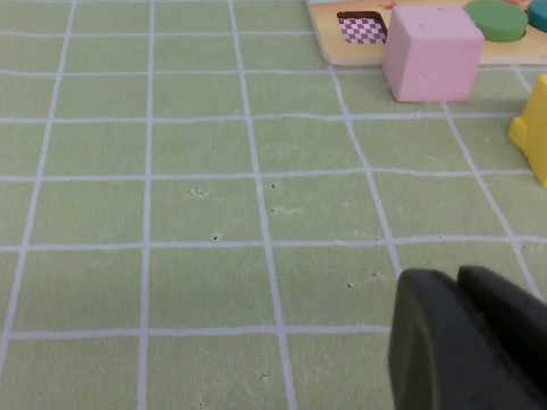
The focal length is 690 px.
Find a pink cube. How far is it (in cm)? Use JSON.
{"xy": [434, 45], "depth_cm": 32.9}
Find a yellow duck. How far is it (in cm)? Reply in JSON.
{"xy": [528, 133], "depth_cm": 31.5}
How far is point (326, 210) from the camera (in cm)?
29.1
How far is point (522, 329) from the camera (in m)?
0.093
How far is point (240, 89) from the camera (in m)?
0.357
